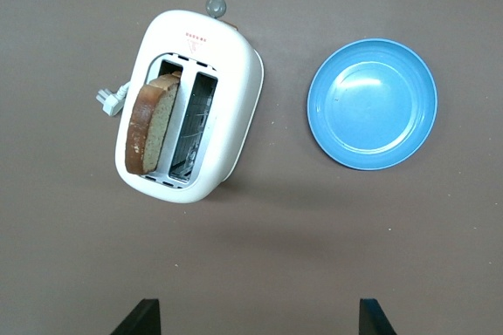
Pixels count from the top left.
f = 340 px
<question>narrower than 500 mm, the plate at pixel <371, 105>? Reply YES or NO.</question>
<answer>YES.</answer>
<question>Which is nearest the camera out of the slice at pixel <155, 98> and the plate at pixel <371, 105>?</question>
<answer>slice</answer>
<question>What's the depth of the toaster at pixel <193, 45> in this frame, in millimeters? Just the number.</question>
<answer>373</answer>
